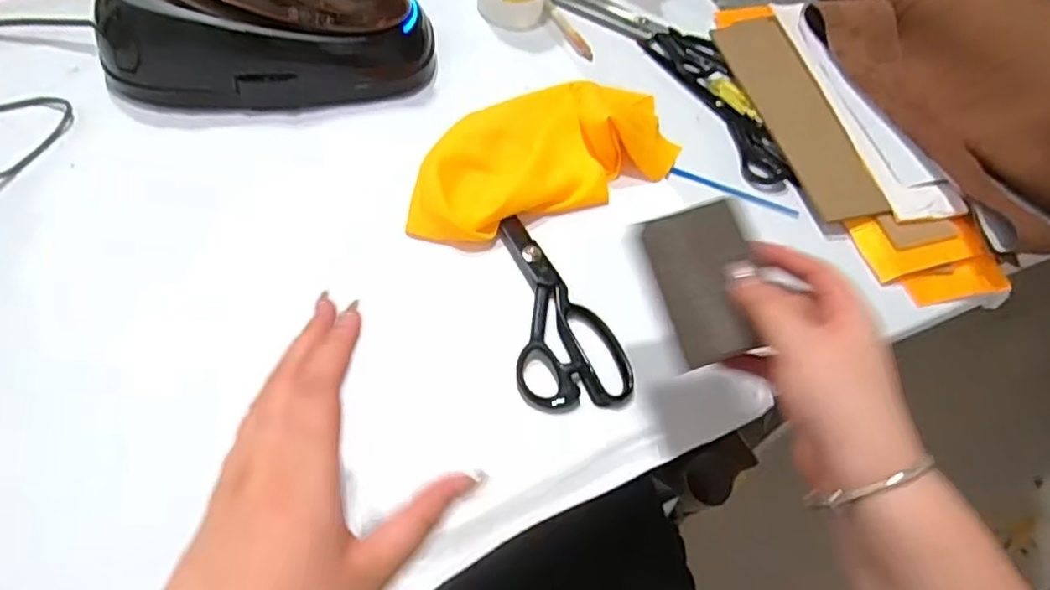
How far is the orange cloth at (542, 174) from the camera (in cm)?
58.3
